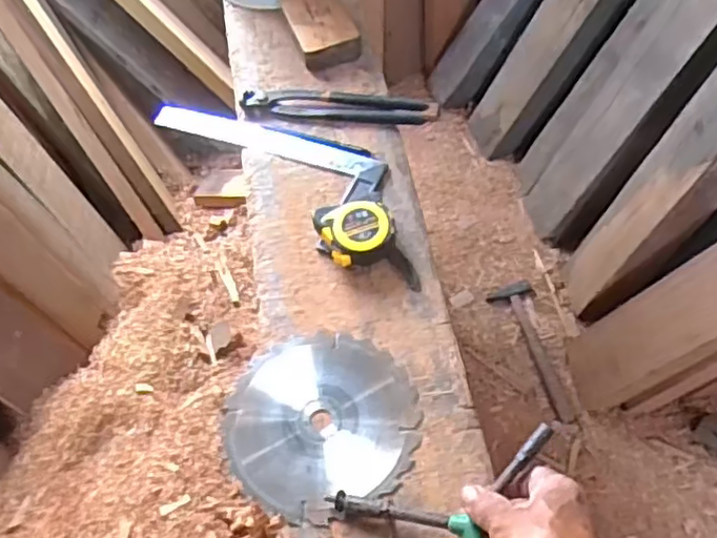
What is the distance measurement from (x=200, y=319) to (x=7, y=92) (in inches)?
19.09

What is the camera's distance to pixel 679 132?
1017 millimetres

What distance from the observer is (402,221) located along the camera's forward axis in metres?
0.710

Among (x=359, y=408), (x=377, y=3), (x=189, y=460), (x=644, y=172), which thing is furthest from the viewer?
(x=377, y=3)

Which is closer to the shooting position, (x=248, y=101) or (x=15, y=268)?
(x=248, y=101)

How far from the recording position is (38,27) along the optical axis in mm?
1105

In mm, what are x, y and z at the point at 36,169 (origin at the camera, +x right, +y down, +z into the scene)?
(-476, -147, 1005)

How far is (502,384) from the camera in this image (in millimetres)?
1213

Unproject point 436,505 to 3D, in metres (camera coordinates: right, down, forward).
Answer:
(0.063, 0.191, 0.549)

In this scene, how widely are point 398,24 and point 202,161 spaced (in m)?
0.517

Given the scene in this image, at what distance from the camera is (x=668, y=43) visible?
3.453 ft

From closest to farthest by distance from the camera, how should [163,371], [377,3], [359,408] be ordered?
[359,408] < [163,371] < [377,3]

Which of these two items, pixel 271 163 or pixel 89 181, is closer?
pixel 271 163

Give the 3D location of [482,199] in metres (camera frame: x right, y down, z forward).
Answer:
(0.263, -0.149, 1.446)

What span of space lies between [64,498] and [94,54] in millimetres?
853

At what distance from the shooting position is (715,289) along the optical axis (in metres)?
1.009

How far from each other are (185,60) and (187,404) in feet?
2.446

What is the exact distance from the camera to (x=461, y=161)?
1501 millimetres

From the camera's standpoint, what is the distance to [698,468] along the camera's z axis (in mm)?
1124

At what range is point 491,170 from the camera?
1.479 metres

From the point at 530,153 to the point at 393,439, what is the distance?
38.78 inches

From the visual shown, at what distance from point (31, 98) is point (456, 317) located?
32.91 inches

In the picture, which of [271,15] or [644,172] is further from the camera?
[644,172]
